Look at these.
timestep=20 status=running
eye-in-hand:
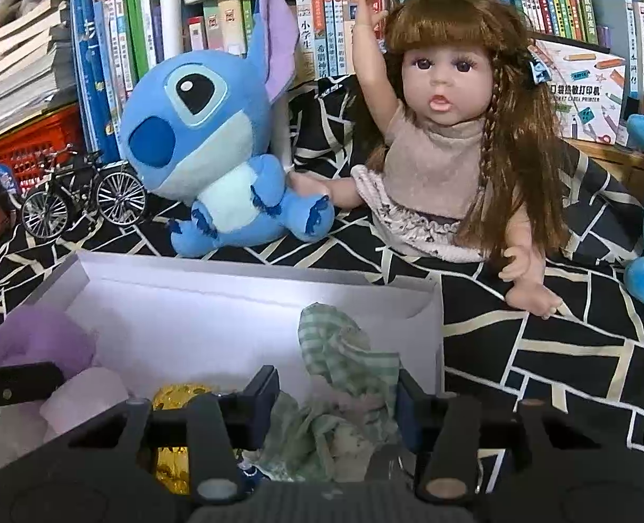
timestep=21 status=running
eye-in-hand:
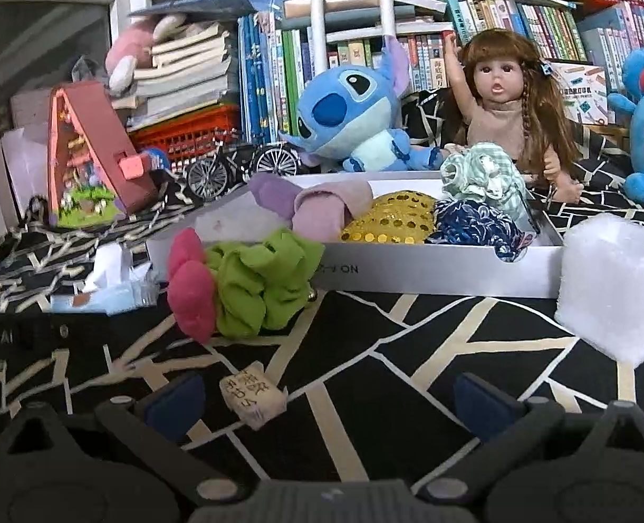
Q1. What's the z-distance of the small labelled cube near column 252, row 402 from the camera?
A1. Approx. 15.5 cm

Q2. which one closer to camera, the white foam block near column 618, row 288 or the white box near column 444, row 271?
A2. The white foam block

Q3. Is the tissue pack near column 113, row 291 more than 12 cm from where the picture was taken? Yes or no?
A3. Yes

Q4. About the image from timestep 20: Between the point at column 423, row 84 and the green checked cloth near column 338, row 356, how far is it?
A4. Approx. 19.8 cm

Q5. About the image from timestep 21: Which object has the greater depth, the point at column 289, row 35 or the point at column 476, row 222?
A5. The point at column 289, row 35

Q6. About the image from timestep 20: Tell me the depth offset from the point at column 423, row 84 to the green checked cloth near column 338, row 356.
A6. Approx. -9.9 cm

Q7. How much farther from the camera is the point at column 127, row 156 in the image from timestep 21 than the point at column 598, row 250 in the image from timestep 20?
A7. 31.8 cm

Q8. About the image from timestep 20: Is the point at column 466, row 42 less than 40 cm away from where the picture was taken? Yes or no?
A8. Yes

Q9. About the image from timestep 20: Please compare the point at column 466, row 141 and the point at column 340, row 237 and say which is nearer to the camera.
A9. The point at column 466, row 141

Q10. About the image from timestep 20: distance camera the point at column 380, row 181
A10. Approx. 34.7 cm

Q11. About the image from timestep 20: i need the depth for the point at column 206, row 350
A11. Approx. 24.4 cm

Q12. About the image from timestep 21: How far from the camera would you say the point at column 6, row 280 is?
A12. Approx. 37.7 cm

